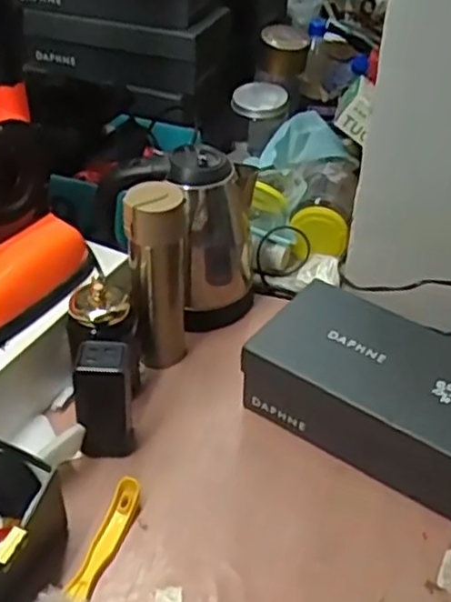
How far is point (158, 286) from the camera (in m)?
0.827
